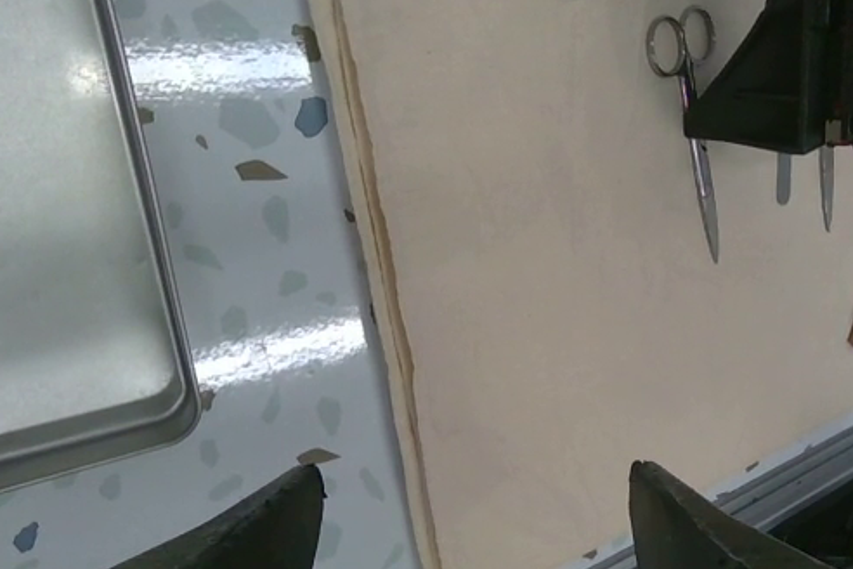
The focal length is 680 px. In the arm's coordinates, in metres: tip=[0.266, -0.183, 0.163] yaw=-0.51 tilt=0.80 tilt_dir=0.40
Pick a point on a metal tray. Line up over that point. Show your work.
Metal tray: pixel (70, 358)
Where the gripper would land: (286, 342)
Error right in the image ≈ -0.074 m
Error up in the image ≈ 0.003 m
Image right, in the arm's axes = (cos(yaw), sin(yaw)) = (cos(-0.51), sin(-0.51)) = (0.873, -0.488)
Image up, in the arm's axes = (-sin(yaw), cos(yaw)) = (0.488, 0.873)
Move = error right × image right + error up × image up = -0.074 × (0.873, -0.488) + 0.003 × (0.488, 0.873) = (-0.063, 0.039) m
Target = tip + move = (0.266, -0.183) + (-0.063, 0.039) = (0.203, -0.144) m
Length of the move = √((-0.063)² + 0.039²) = 0.074 m
Lined up before the move (within 0.02 m)? 0.074 ≥ 0.02, so no
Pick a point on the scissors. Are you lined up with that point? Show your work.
Scissors: pixel (685, 63)
Where the gripper would land: (286, 342)
Error right in the image ≈ 0.212 m
Error up in the image ≈ 0.127 m
Image right, in the arm's axes = (cos(yaw), sin(yaw)) = (cos(-0.51), sin(-0.51)) = (0.873, -0.488)
Image up, in the arm's axes = (-sin(yaw), cos(yaw)) = (0.488, 0.873)
Move = error right × image right + error up × image up = 0.212 × (0.873, -0.488) + 0.127 × (0.488, 0.873) = (0.247, 0.007) m
Target = tip + move = (0.266, -0.183) + (0.247, 0.007) = (0.513, -0.176) m
Length of the move = √(0.247² + 0.007²) = 0.247 m
Lined up (within 0.02 m)? 0.247 ≥ 0.02, so no
